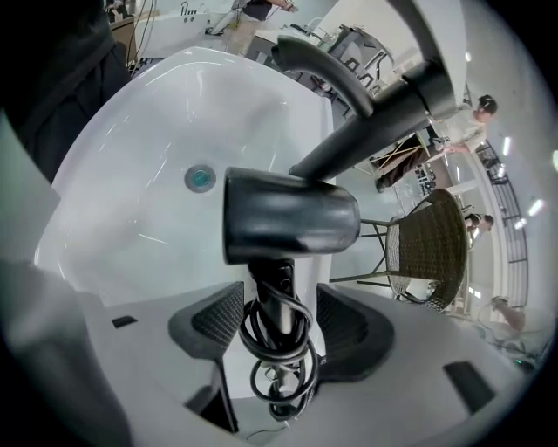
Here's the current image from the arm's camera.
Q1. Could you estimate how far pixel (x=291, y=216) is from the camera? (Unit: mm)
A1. Estimated at 78 millimeters.

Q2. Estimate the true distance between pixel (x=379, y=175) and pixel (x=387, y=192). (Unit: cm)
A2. Straight line: 28.4 centimeters.

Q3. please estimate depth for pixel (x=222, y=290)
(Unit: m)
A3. Close to 0.090 meters.

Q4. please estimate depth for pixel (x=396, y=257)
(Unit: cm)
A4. It's 43.6 centimeters away.

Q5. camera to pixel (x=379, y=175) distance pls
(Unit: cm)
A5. The camera is 133.3 centimeters from pixel (x=379, y=175).

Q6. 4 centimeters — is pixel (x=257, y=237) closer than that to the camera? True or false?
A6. false

